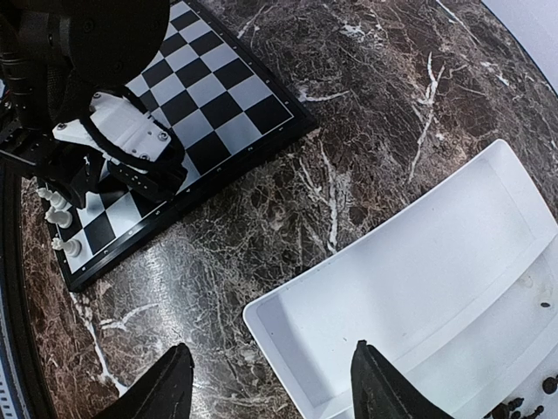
Prompt: What's the depth of the small white plastic chessman near (x=72, y=246) in this frame? Give it in centimeters.
Response: 23.9

Prompt: How far are the fingers' ends from the white pawn near (x=55, y=217)? Give it in centimeters.
Response: 25.3

